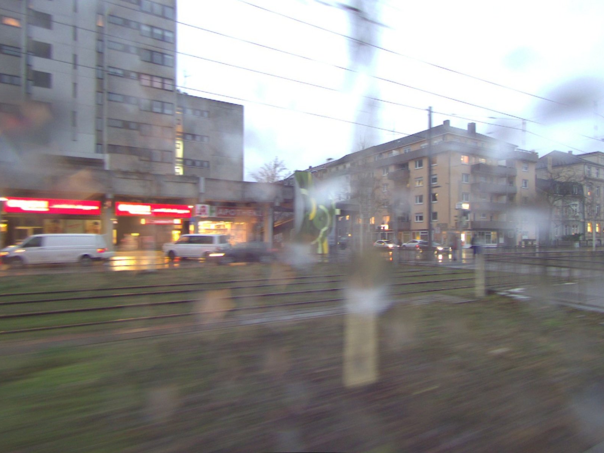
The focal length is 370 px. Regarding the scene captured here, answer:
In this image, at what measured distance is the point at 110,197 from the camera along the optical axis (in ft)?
101

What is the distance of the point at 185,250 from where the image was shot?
2783 centimetres

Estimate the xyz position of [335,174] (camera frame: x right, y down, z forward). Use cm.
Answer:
(709, -1073, 7974)

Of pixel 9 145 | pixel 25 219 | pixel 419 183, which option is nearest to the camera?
pixel 9 145

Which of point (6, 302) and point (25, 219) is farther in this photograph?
point (25, 219)

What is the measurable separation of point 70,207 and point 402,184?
47.0 m

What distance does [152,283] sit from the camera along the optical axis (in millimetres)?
10668

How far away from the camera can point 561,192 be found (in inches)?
2727

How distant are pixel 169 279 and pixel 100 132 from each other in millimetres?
36350

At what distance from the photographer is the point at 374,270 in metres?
14.3

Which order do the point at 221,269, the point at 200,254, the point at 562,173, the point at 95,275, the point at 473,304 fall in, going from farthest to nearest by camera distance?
the point at 562,173 → the point at 200,254 → the point at 221,269 → the point at 95,275 → the point at 473,304

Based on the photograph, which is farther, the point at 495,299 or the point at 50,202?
the point at 50,202

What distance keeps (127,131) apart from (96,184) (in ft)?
57.1

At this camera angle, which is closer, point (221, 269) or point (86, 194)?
point (221, 269)

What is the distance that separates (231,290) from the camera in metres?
9.39

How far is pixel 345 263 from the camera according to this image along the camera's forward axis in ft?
59.2

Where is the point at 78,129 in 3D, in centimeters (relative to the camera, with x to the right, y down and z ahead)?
(-2233, -932, 3769)

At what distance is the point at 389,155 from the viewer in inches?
2550

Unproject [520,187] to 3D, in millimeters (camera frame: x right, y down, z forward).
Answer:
(36173, -6167, 60883)

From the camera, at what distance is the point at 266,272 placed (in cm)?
1365

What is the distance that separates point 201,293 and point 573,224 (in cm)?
8174

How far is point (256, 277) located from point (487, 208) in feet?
185

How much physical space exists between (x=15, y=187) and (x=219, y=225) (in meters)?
21.1
